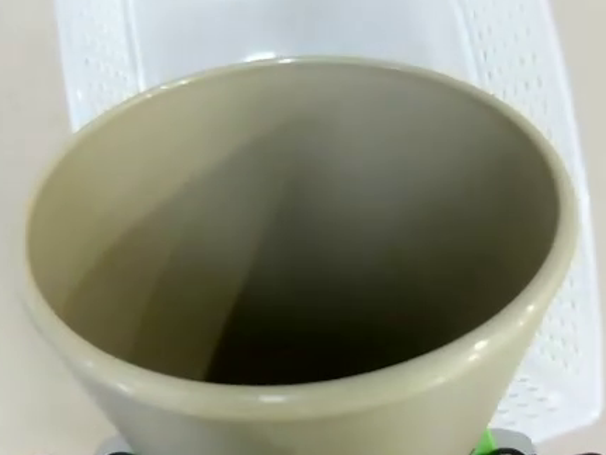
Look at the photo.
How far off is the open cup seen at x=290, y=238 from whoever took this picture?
The open cup seen at x=290, y=238 sits about 13.9cm away.

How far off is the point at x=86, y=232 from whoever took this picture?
The point at x=86, y=232 sits about 9.9cm away.

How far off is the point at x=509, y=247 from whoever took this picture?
The point at x=509, y=247 sits about 9.7cm away.

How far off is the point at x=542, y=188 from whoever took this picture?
The point at x=542, y=188 sits about 8.3cm away.

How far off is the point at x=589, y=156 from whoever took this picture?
The point at x=589, y=156 sits about 28.7cm away.

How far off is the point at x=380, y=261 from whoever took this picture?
The point at x=380, y=261 sits about 13.7cm away.

